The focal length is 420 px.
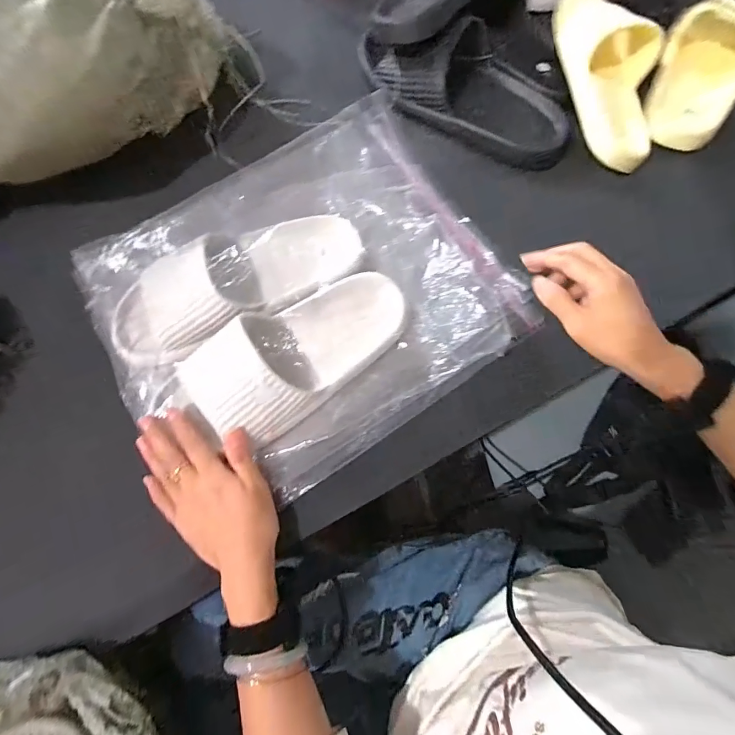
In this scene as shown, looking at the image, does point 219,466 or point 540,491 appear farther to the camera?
point 540,491

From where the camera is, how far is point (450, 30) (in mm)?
471

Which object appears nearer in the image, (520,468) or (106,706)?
(106,706)

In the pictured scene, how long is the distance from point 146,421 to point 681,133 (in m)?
0.665

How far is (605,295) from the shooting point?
0.345 meters

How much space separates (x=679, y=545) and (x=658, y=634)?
120 mm

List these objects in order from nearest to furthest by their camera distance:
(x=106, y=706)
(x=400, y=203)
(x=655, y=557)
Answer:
(x=106, y=706)
(x=400, y=203)
(x=655, y=557)

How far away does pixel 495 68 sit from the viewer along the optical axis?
0.515m

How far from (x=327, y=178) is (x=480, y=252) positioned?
196mm

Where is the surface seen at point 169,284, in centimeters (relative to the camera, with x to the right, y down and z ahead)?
(-18.6, -7.8, 39.4)

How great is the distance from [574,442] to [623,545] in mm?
160

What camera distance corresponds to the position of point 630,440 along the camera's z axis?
0.643m

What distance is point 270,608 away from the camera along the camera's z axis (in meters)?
0.337

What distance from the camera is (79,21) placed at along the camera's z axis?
1.188 ft

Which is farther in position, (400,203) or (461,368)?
(400,203)

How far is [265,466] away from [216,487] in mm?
47

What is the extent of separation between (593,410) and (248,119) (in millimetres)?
650

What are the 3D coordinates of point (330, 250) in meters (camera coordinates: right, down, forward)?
(-0.039, -0.123, 0.444)

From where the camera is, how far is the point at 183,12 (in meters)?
0.418

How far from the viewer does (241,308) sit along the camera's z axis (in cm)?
39.4

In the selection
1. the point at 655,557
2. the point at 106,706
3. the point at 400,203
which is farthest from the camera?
the point at 655,557

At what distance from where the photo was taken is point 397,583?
455 millimetres

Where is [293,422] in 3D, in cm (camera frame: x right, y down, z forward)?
(-6.7, 5.1, 38.5)
